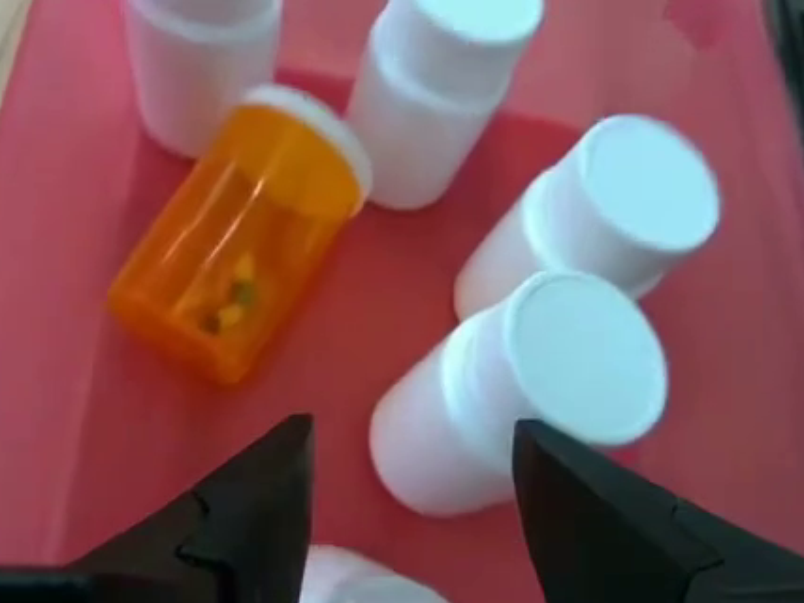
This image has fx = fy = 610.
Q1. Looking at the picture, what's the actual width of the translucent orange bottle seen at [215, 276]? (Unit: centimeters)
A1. 3.9 cm

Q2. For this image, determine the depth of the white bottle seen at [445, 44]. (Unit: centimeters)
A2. 14.0 cm

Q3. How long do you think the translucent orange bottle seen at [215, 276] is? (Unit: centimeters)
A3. 7.2 cm

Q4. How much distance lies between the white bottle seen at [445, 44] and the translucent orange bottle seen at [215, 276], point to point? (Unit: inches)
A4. 3.0 in

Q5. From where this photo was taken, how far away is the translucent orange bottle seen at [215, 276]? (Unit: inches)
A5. 5.8 in

